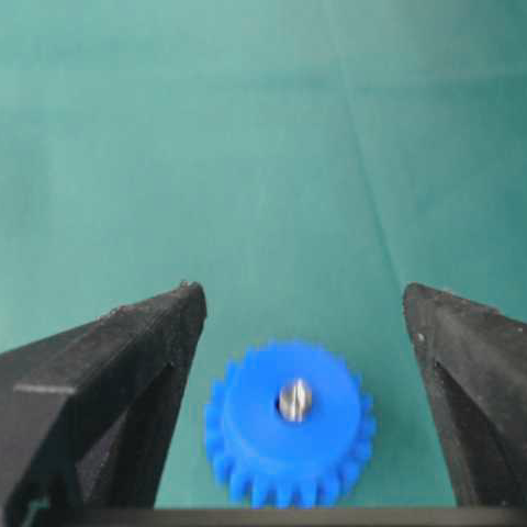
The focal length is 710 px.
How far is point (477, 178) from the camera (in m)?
0.372
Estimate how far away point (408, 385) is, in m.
0.309
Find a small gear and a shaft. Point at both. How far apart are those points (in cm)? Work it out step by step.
Small gear: pixel (291, 438), depth ≈ 24.6 cm
Shaft: pixel (295, 399), depth ≈ 25.1 cm
Offset across the image ≈ 1.3 cm
Depth offset = 25.1 − 24.6 = 0.5 cm
Straight-line distance = √(offset across the image² + depth offset²) = √(1.3² + 0.5²) = 1.4 cm
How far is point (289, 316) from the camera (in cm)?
32.1
